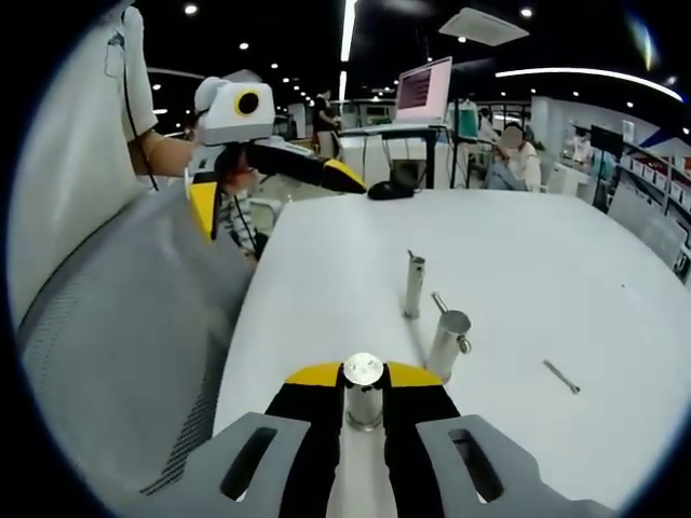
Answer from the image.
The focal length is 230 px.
Tell me how much more distant point column 401, row 97 is than point column 269, row 246. In millimeters, please.
=> It's 374 millimeters farther away.
Tell me how much more distant point column 381, row 162 is than point column 278, row 317. In millimeters, please.
=> It's 1660 millimeters farther away.
Tell me how much more distant point column 452, row 183 is than point column 233, row 116. In millimeters, please.
=> It's 1623 millimeters farther away.
Camera-to-point column 294, row 105 range? In millimeters, please.
=> Looks like 4309 millimeters.
